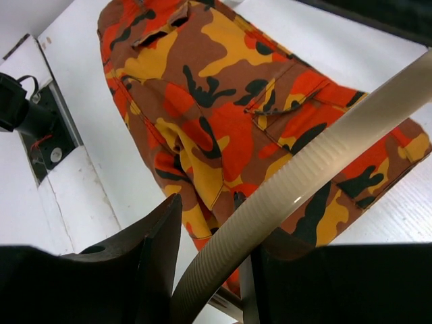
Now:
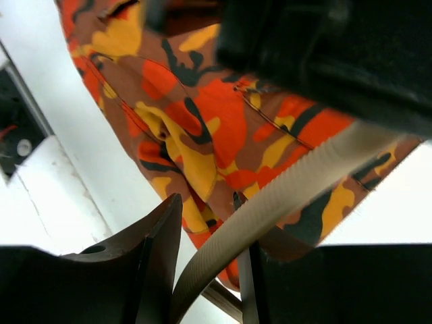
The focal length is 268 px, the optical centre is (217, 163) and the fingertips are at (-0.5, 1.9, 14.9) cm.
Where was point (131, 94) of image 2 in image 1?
[153, 112]
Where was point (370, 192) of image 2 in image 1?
[364, 210]
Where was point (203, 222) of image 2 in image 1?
[207, 229]
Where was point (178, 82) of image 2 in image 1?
[195, 103]
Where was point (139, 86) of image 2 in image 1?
[161, 105]
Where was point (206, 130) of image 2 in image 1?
[217, 146]
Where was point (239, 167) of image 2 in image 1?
[243, 181]
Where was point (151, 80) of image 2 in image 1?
[171, 100]
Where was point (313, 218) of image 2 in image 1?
[308, 231]
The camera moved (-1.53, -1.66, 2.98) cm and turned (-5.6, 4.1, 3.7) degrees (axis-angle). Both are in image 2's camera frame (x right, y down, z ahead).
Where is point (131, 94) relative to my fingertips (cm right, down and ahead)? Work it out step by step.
Match in image 1: (153, 112)
Lens distortion: small
With the camera's turn undone = (153, 112) rotated by (5.6, -4.1, -3.7) degrees = (126, 88)
Disparity in y = 88 - 94 = -6 px, too small to triangulate
Estimated depth ≈ 32.5 cm
Right of the camera = (x - centre x) · depth / focal length = (131 - 217) · 32.5 / 268 = -10.4 cm
Down from the camera = (y - centre y) · depth / focal length = (94 - 163) · 32.5 / 268 = -8.4 cm
Offset = (right, down, depth) - fingertips = (-10.4, -8.4, 32.5) - (-0.5, 1.9, 14.9) = (-9.9, -10.3, 17.6) cm
Between the fingers? no
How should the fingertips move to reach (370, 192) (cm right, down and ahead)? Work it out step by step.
Match in image 1: (364, 210)
Lens distortion: small
With the camera's turn undone = (364, 210) rotated by (5.6, -4.1, -3.7) degrees = (340, 174)
Disparity in x = 340 - 370 = -30 px
Pixels from centre = 340 - 217 = 123 px
Depth = (focal length · move right - pixels from centre · move ahead) / disparity = (268 · (-1.53) - 123 · 2.98) / (-30) = (-410.04 - 366.54) / (-30) = -776.58 / (-30) = 25.9 cm
Right of the camera ≈ 15.0 cm
Down from the camera ≈ 2.7 cm
Offset = (right, down, depth) - fingertips = (15.0, 2.7, 25.9) - (-0.5, 1.9, 14.9) = (15.5, 0.8, 11.0) cm
Between the fingers? no
